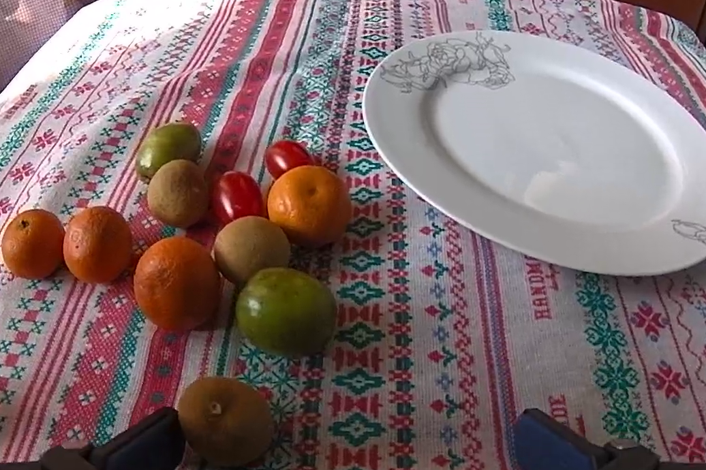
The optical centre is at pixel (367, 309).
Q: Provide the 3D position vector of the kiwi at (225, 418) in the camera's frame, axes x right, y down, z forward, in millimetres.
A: (-35, 35, 137)
